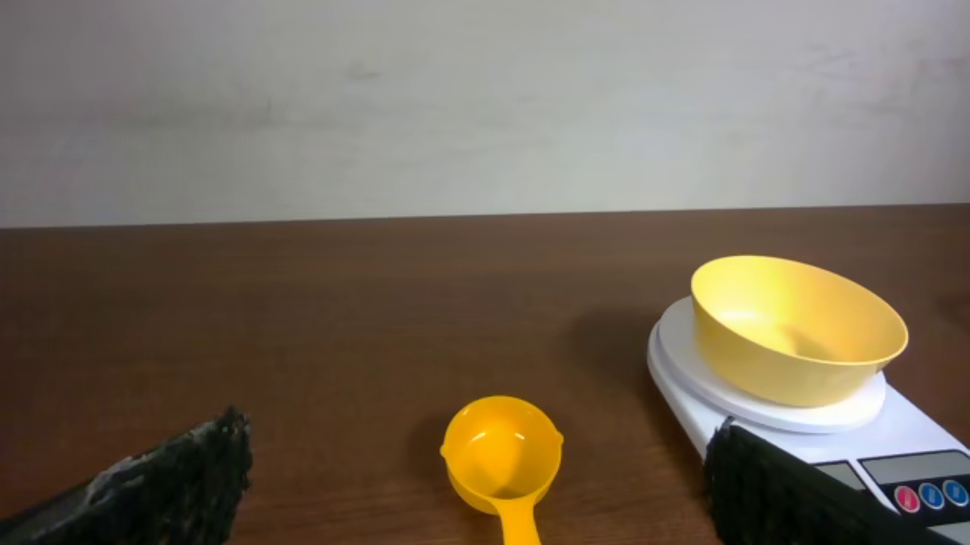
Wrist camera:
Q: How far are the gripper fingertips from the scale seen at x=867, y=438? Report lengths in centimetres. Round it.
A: 31
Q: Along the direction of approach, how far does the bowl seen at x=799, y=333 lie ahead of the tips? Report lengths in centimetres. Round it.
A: 22
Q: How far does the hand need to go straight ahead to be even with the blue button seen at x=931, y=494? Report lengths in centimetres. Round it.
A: 11
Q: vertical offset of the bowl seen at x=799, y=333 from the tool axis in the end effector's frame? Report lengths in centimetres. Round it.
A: down 12
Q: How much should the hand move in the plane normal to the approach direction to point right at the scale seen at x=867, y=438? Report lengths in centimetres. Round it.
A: right 23, down 14
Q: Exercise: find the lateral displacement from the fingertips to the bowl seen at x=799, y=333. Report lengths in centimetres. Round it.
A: right 22
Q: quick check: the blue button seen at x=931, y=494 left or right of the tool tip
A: right
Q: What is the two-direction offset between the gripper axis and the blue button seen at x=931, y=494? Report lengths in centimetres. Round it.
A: right 24, down 15
